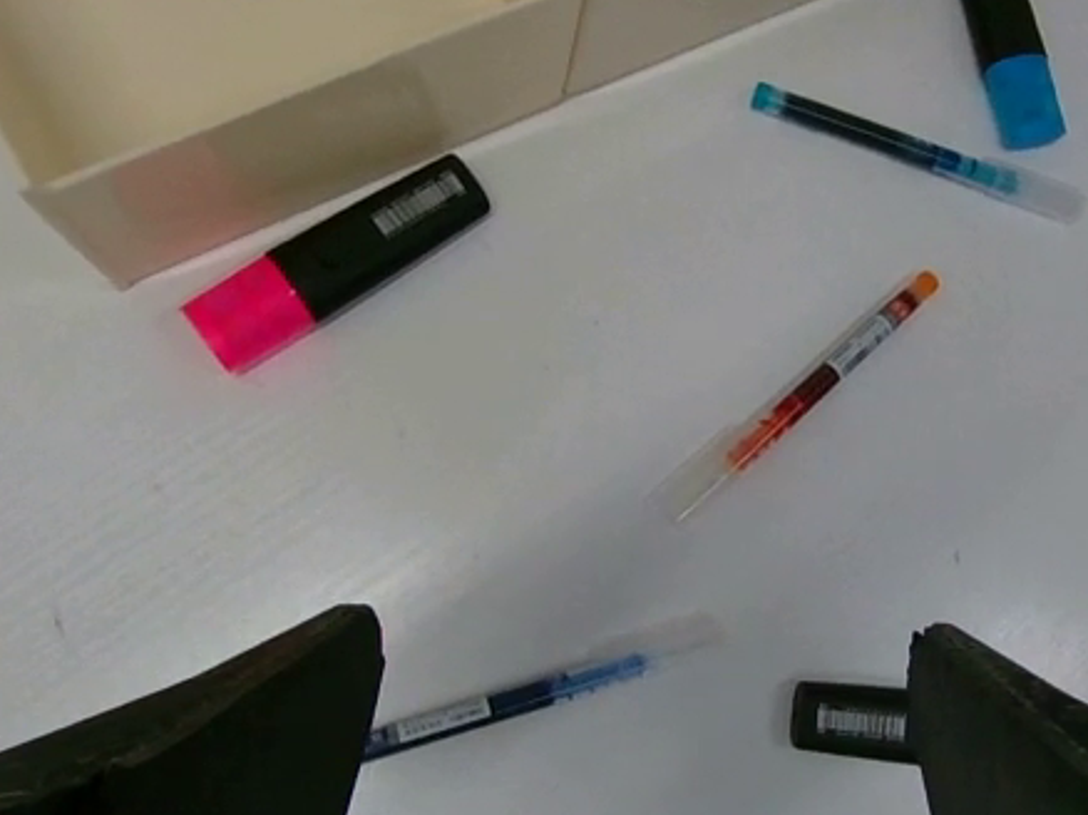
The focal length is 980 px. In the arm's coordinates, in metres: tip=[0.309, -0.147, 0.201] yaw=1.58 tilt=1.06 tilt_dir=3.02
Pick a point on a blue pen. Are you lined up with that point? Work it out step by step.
Blue pen: at (503, 699)
Where the gripper would land if lowered vertically: (536, 661)
Gap right in the picture ~ -0.011 m
Gap up in the picture ~ -0.013 m
Picture right, in the arm's axes = (cos(yaw), sin(yaw)) = (cos(1.58), sin(1.58)) = (-0.009, 1.000)
Picture up, in the arm's axes = (-sin(yaw), cos(yaw)) = (-1.000, -0.009)
Move = gap right * picture right + gap up * picture up = -0.011 * (-0.009, 1.000) + (-0.013) * (-1.000, -0.009) = (0.013, -0.011) m
Goal = tip + move = (0.309, -0.147) + (0.013, -0.011) = (0.322, -0.158) m
Length of the move = sqrt(0.013**2 + (-0.011)**2) = 0.017 m
Lined up (within 0.02 m)? 0.017 < 0.02, so yes
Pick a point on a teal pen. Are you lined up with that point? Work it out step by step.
Teal pen: at (900, 145)
Where the gripper would land if lowered vertically: (536, 661)
Gap right in the picture ~ 0.132 m
Gap up in the picture ~ 0.201 m
Picture right, in the arm's axes = (cos(yaw), sin(yaw)) = (cos(1.58), sin(1.58)) = (-0.009, 1.000)
Picture up, in the arm's axes = (-sin(yaw), cos(yaw)) = (-1.000, -0.009)
Move = gap right * picture right + gap up * picture up = 0.132 * (-0.009, 1.000) + 0.201 * (-1.000, -0.009) = (-0.202, 0.130) m
Goal = tip + move = (0.309, -0.147) + (-0.202, 0.130) = (0.107, -0.017) m
Length of the move = sqrt((-0.202)**2 + 0.130**2) = 0.240 m
Lined up (within 0.02 m)? 0.240 >= 0.02, so no
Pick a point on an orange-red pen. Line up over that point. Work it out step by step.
Orange-red pen: at (816, 386)
Where the gripper would land if lowered vertically: (536, 661)
Gap right in the picture ~ 0.097 m
Gap up in the picture ~ 0.101 m
Picture right, in the arm's axes = (cos(yaw), sin(yaw)) = (cos(1.58), sin(1.58)) = (-0.009, 1.000)
Picture up, in the arm's axes = (-sin(yaw), cos(yaw)) = (-1.000, -0.009)
Move = gap right * picture right + gap up * picture up = 0.097 * (-0.009, 1.000) + 0.101 * (-1.000, -0.009) = (-0.102, 0.096) m
Goal = tip + move = (0.309, -0.147) + (-0.102, 0.096) = (0.207, -0.051) m
Length of the move = sqrt((-0.102)**2 + 0.096**2) = 0.140 m
Lined up to begin with (within 0.02 m)? 0.140 >= 0.02, so no
